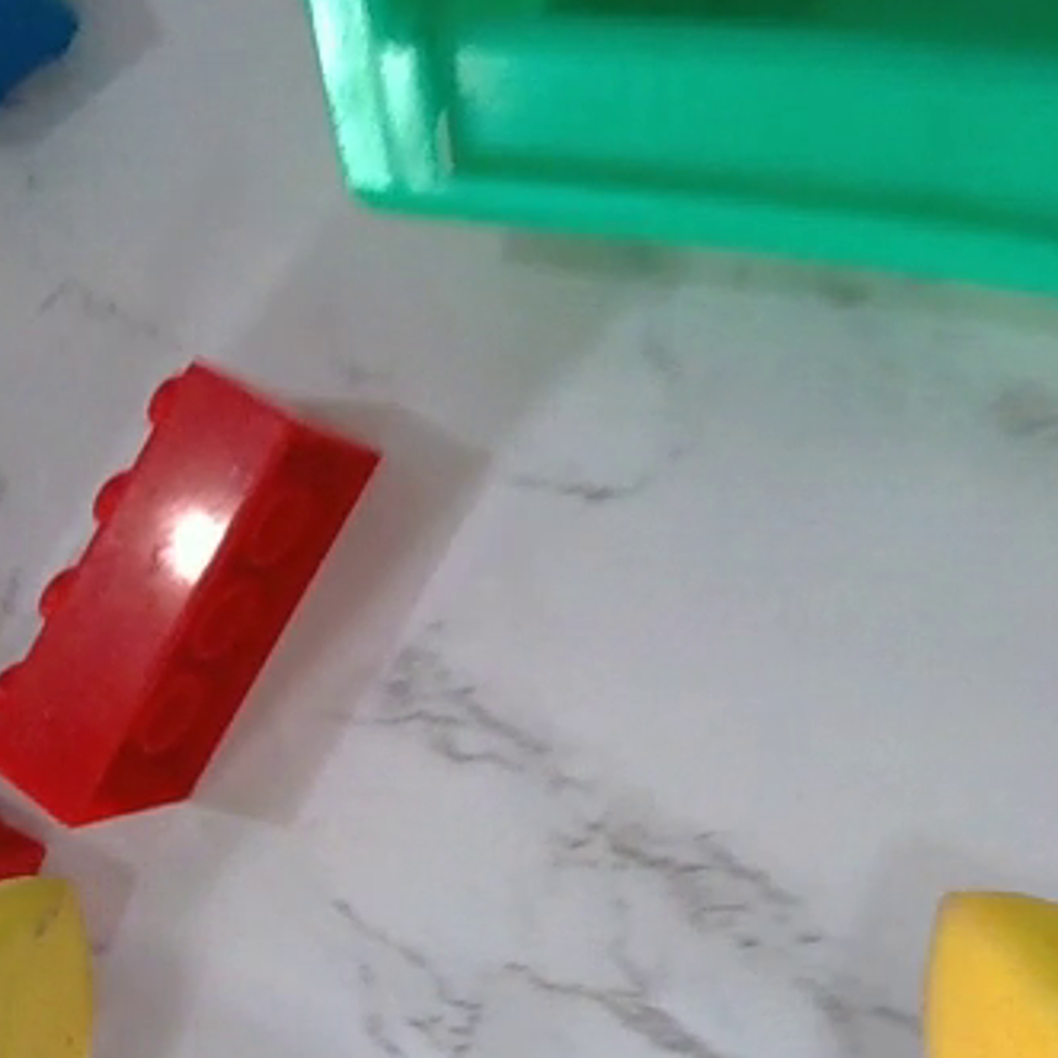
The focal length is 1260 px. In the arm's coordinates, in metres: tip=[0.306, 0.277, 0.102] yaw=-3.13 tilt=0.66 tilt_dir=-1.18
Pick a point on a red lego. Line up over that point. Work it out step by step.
Red lego: at (177, 596)
Where the gripper would land: (687, 830)
Offset right in the image ~ -0.063 m
Offset up in the image ~ 0.032 m
Image right, in the arm's axes = (cos(yaw), sin(yaw)) = (cos(-3.13), sin(-3.13)) = (-1.000, -0.012)
Image up, in the arm's axes = (-sin(yaw), cos(yaw)) = (0.012, -1.000)
Move = offset right * image right + offset up * image up = -0.063 * (-1.000, -0.012) + 0.032 * (0.012, -1.000) = (0.063, -0.031) m
New position = tip + move = (0.306, 0.277) + (0.063, -0.031) = (0.369, 0.246) m
Length of the move = sqrt(0.063**2 + (-0.031)**2) = 0.070 m
Lined up already (within 0.02 m)? 0.070 >= 0.02, so no
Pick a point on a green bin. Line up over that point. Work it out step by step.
Green bin: at (439, 11)
Where the gripper would land: (687, 830)
Offset right in the image ~ -0.021 m
Offset up in the image ~ 0.102 m
Image right, in the arm's axes = (cos(yaw), sin(yaw)) = (cos(-3.13), sin(-3.13)) = (-1.000, -0.012)
Image up, in the arm's axes = (-sin(yaw), cos(yaw)) = (0.012, -1.000)
Move = offset right * image right + offset up * image up = -0.021 * (-1.000, -0.012) + 0.102 * (0.012, -1.000) = (0.022, -0.102) m
New position = tip + move = (0.306, 0.277) + (0.022, -0.102) = (0.328, 0.175) m
Length of the move = sqrt(0.022**2 + (-0.102)**2) = 0.104 m
Lined up already (within 0.02 m)? 0.104 >= 0.02, so no
